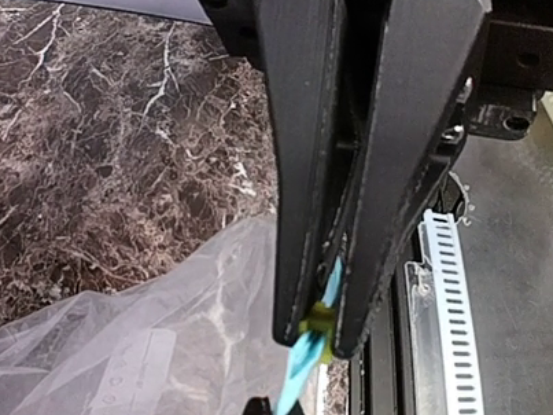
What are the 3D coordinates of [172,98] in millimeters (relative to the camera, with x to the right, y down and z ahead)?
(-118, -123, 515)

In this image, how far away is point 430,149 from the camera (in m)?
0.087

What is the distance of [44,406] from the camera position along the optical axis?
11.44 inches

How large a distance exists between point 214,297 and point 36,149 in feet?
0.768

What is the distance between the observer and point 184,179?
449 millimetres

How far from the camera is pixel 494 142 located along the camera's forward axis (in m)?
0.596

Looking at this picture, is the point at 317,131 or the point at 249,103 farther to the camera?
the point at 249,103

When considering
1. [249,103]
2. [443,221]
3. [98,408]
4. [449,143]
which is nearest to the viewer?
[449,143]

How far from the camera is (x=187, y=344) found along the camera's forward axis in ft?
1.151

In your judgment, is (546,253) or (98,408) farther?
(546,253)

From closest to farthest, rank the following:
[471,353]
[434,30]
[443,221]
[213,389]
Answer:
[434,30], [213,389], [471,353], [443,221]

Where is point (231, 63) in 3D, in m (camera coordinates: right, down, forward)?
(-0.057, -0.181, 0.576)

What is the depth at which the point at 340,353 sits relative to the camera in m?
0.092

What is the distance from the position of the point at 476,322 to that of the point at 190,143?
338mm

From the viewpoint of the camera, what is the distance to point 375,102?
0.280 feet

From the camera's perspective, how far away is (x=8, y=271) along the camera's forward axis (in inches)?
13.67

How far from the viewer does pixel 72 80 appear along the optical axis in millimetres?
497

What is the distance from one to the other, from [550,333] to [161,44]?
57.4 centimetres

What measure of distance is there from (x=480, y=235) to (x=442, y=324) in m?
0.131

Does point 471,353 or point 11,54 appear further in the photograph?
point 11,54

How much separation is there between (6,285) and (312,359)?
1.105 feet

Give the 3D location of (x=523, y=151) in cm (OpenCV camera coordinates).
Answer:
(35.1, -7.3, 60.3)

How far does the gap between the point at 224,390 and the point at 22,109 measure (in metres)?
0.359
